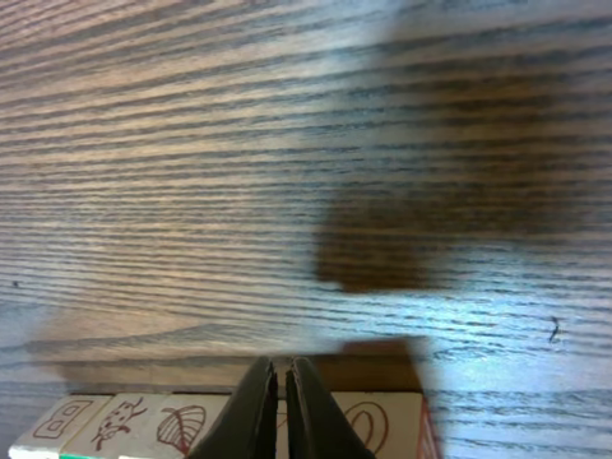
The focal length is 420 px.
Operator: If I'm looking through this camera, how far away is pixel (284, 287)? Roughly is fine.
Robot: 12 centimetres.
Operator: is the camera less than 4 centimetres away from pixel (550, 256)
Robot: No.
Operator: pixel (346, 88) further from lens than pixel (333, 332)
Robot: No.
